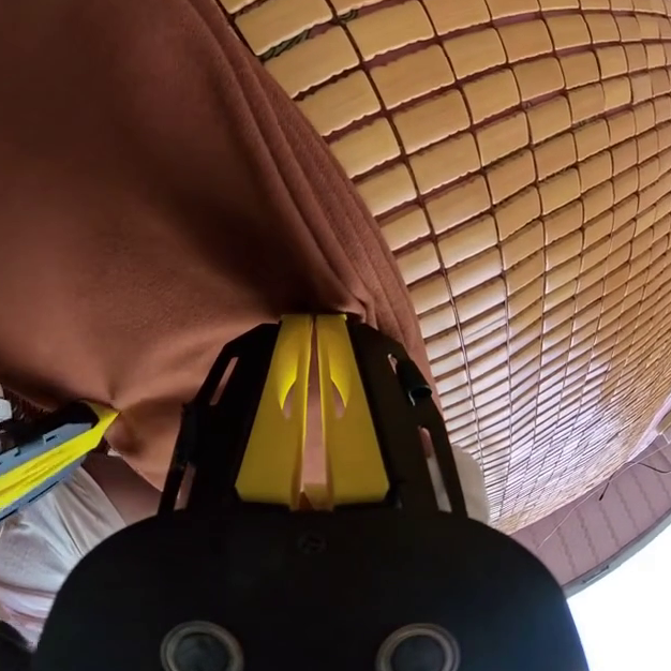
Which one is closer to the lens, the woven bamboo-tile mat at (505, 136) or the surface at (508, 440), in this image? The woven bamboo-tile mat at (505, 136)
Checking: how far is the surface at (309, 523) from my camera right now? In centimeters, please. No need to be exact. 5 cm
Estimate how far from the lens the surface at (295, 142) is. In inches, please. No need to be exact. 4 in
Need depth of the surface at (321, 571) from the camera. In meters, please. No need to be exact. 0.04 m
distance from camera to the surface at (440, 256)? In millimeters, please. 182 mm
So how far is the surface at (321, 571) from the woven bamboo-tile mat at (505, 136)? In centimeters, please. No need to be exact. 21 cm
